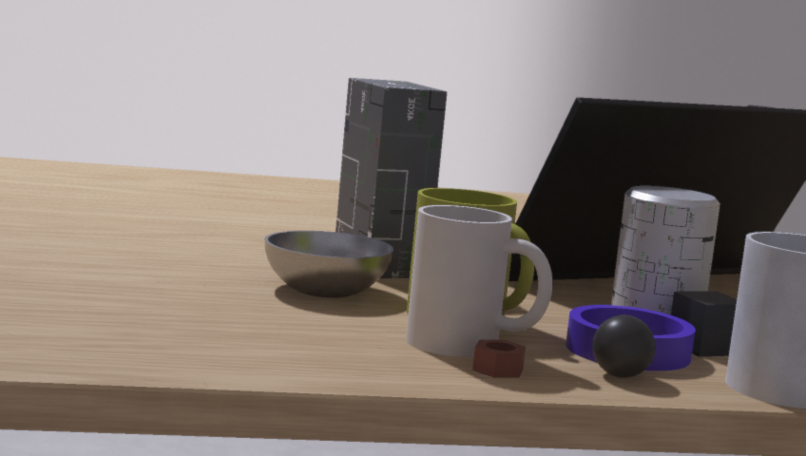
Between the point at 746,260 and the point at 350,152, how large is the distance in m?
0.409

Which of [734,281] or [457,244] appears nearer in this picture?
[457,244]

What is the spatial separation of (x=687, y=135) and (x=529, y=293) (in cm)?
19.4

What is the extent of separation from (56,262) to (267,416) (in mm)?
357

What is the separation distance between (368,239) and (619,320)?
11.05 inches

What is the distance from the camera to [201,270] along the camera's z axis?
1.074m

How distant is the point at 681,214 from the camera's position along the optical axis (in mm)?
973

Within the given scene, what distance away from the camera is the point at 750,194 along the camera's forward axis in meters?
1.200

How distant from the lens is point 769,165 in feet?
3.876

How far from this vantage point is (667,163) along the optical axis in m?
1.121

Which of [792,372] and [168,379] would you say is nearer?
[168,379]

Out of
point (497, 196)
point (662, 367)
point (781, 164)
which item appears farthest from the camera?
point (781, 164)

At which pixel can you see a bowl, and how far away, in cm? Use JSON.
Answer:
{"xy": [325, 269], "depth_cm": 98.7}

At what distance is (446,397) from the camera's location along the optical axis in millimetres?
793

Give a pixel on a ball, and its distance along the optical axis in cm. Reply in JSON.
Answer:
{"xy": [623, 346], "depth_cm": 85.1}

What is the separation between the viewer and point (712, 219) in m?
0.986

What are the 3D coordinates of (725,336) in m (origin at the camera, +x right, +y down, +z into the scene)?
(0.242, 0.082, 0.953)

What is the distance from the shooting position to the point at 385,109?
3.532ft

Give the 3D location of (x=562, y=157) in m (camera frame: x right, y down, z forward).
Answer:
(0.133, -0.059, 1.061)
